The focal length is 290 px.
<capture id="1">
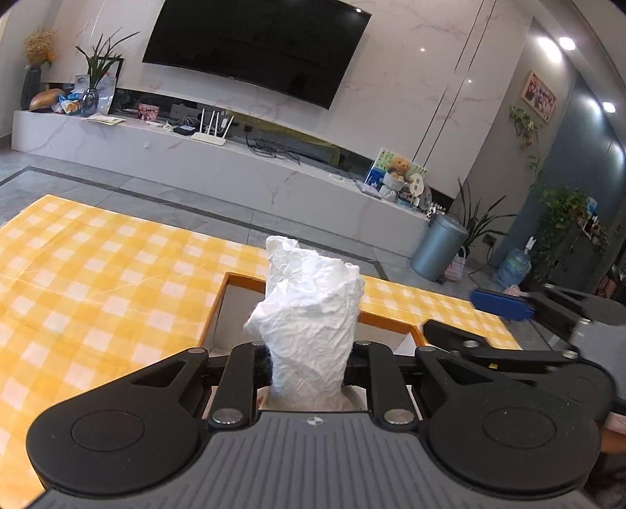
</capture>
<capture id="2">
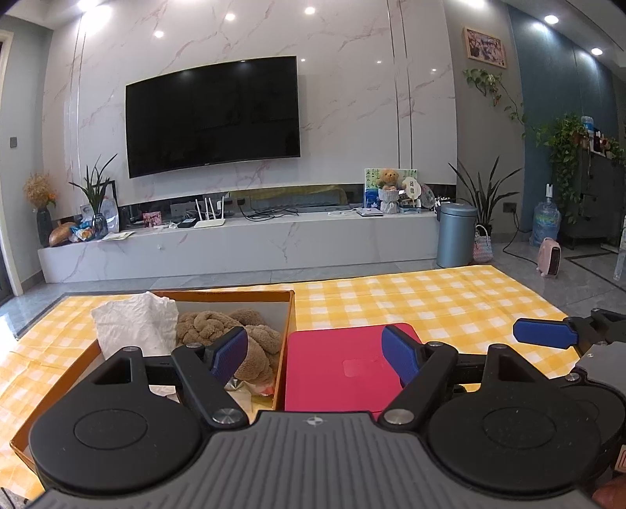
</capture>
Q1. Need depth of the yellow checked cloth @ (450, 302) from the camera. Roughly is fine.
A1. About 2 feet

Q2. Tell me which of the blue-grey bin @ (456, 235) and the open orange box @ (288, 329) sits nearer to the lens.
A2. The open orange box

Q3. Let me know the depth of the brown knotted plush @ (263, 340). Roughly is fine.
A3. About 1 foot

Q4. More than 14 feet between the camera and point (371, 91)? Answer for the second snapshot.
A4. No

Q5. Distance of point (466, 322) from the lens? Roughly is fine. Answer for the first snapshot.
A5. About 2 feet

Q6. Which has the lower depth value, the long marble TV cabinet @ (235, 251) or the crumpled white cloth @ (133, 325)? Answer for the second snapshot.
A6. The crumpled white cloth

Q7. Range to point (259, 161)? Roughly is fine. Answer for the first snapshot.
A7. About 5 feet

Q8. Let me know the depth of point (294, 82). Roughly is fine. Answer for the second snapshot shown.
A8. About 5 feet

